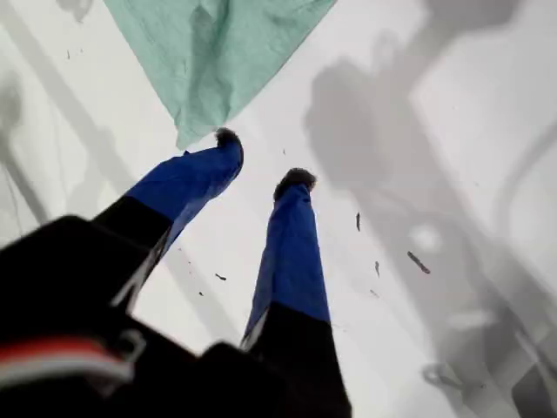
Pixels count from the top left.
Tell me the distance between the t-shirt at (218, 51) and pixel (433, 359). Answer in centimeters. Reply in plain English.
Close to 23.2 cm.

Quick check: how far is pixel (446, 102) from pixel (461, 19) in centimeters? Reply in plain English.
It's about 3.7 cm.

What distance separates the t-shirt at (218, 51) from the camera in centimeters? Reply in plain English.
Somewhere near 27.5 cm.

Q: distance between pixel (63, 90) and pixel (388, 91) in centimeters? Reply in plain English.
The distance is about 30.9 cm.

